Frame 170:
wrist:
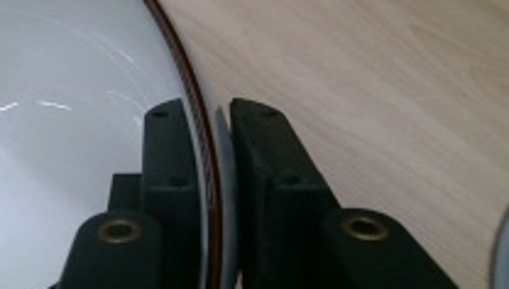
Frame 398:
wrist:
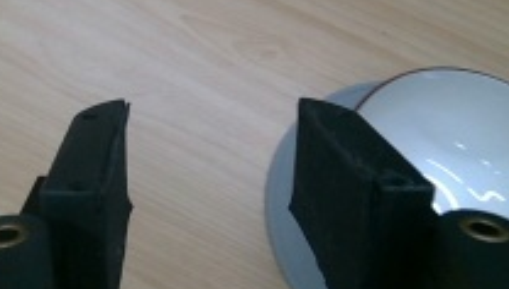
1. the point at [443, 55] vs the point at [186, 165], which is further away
The point at [443, 55].
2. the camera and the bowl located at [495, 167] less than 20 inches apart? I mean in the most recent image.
Yes.
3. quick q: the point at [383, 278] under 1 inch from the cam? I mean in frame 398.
No.
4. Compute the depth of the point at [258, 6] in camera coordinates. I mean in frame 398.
Approximately 13.9 inches.
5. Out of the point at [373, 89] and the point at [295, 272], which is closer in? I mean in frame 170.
The point at [295, 272].
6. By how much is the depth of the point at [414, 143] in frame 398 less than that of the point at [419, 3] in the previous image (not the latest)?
2.6 inches.
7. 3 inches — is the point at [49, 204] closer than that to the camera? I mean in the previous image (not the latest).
No.
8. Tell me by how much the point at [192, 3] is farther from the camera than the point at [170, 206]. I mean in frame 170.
Approximately 8.7 inches.
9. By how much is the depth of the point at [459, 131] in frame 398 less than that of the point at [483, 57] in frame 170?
2.5 inches.
